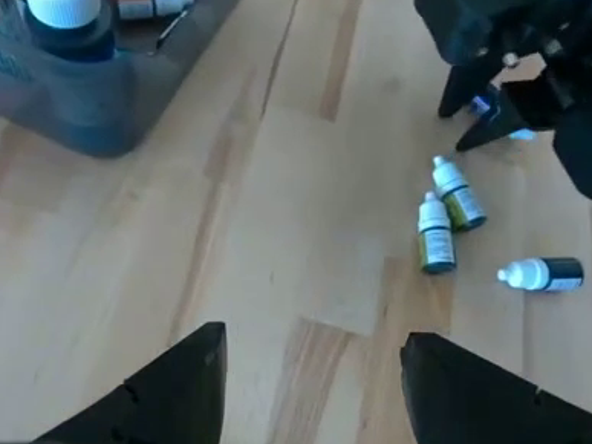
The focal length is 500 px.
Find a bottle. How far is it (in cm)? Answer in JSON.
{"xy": [539, 273], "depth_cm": 28.0}
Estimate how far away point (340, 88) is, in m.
0.34
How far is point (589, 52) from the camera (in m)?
0.23
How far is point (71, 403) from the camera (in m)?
0.22
